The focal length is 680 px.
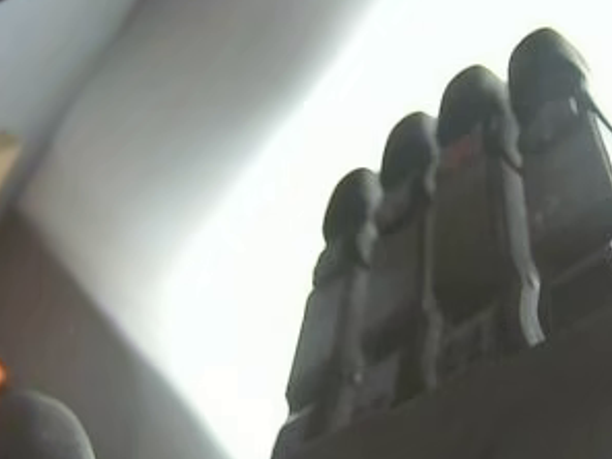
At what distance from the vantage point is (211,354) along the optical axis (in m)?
0.50

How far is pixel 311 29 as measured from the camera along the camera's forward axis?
14.96 inches

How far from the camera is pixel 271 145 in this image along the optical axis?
41.6 centimetres

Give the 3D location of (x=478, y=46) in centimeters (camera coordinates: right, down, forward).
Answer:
(8.9, -9.4, 35.7)

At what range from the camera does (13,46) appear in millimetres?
352

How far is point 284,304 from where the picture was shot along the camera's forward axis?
1.505 feet

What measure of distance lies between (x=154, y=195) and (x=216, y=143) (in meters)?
0.06

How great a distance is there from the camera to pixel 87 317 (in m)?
0.53

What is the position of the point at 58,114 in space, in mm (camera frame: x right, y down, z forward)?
(-152, -70, 443)

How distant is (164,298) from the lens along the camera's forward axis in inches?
19.39

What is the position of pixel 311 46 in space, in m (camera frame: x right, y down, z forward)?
(0.003, -0.099, 0.383)

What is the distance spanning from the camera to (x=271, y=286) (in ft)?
1.50

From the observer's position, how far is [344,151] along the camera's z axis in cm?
40.2
